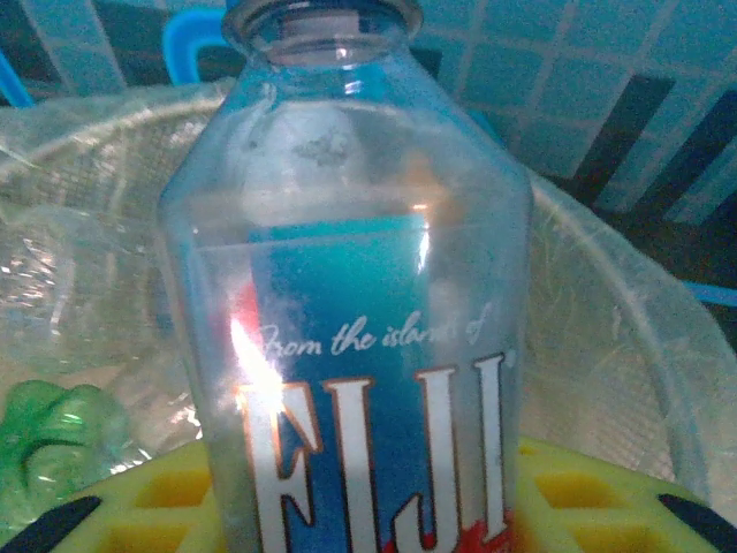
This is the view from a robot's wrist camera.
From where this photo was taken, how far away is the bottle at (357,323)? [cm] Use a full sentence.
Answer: Relative to the camera, the bottle at (357,323) sits at a depth of 5.0 centimetres.
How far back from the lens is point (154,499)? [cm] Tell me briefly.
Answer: Along the camera's viewing axis, point (154,499) is 6.7 centimetres out.
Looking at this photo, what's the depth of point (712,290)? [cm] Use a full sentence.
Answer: From where the picture was taken, point (712,290) is about 32.2 centimetres away.
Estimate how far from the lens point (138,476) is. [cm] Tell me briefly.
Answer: The z-distance from the camera to point (138,476) is 6.9 centimetres.
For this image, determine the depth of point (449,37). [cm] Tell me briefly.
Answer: The camera depth at point (449,37) is 20.7 centimetres.
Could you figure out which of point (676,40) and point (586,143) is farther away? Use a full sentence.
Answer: Measured from the camera, the farther of point (676,40) and point (586,143) is point (586,143).
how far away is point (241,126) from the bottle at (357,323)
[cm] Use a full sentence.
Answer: The distance of the bottle at (357,323) from point (241,126) is about 3.0 centimetres.
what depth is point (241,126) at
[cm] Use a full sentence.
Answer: From where the picture was taken, point (241,126) is about 5.8 centimetres away.
